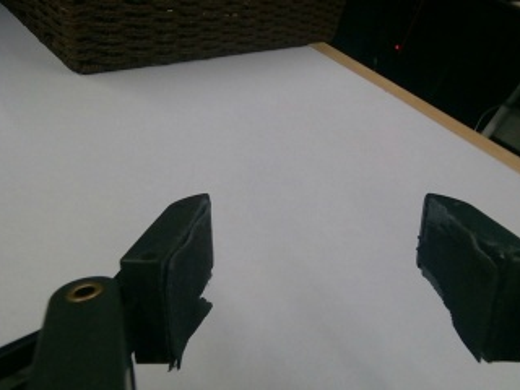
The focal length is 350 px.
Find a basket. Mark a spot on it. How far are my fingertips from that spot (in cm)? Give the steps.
Where the fingertips would meet: pixel (314, 215), depth ≈ 11.2 cm
Basket: pixel (106, 36), depth ≈ 29.5 cm
Ahead = object depth − fingertip depth = 29.5 − 11.2 = 18.3 cm
Right of the fingertips ≈ -16.0 cm
Down from the fingertips ≈ -14.0 cm
Straight-line distance = √(ahead² + right² + down²) = √(18.3² + (-16.0)² + (-14.0)²) = 28.1 cm
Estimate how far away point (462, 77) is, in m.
1.625
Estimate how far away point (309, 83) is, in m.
0.412
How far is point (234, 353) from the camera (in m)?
0.164
